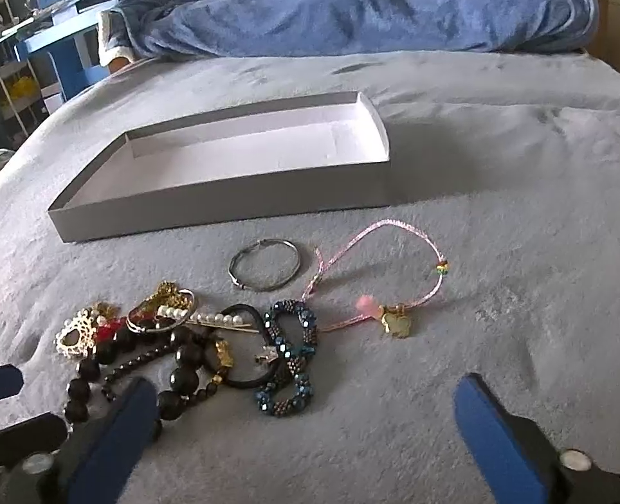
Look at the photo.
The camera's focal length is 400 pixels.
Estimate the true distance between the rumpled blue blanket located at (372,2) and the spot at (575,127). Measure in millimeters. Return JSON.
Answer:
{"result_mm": 686}
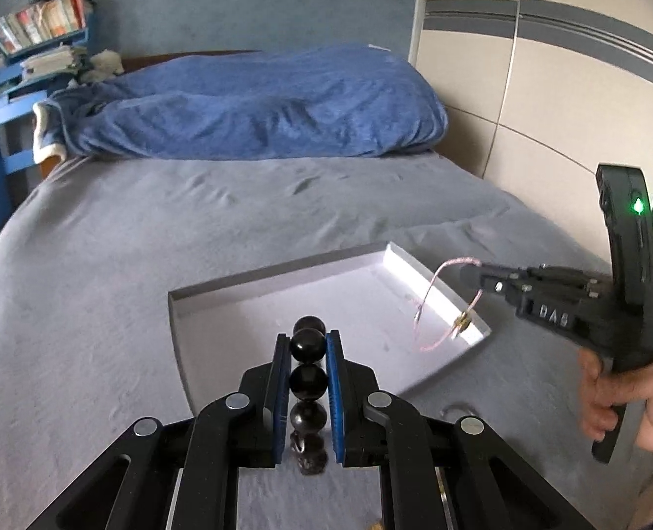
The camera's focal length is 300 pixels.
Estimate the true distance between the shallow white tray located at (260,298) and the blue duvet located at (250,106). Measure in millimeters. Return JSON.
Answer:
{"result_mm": 704}
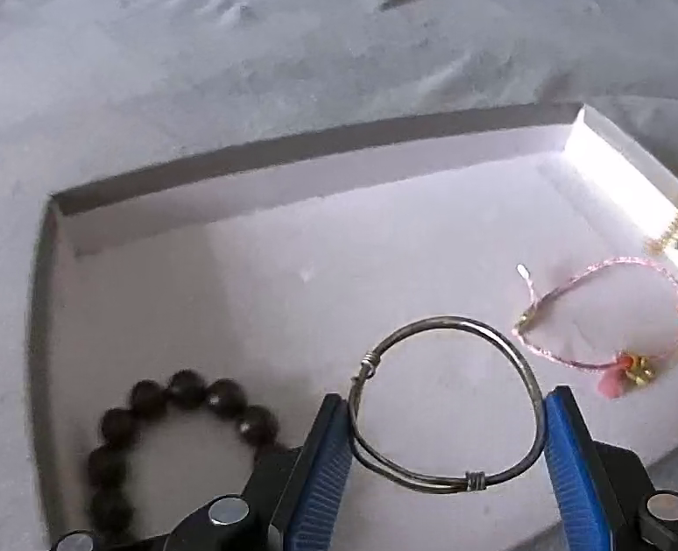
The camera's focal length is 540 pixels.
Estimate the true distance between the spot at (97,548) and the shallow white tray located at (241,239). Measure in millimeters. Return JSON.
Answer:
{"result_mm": 180}
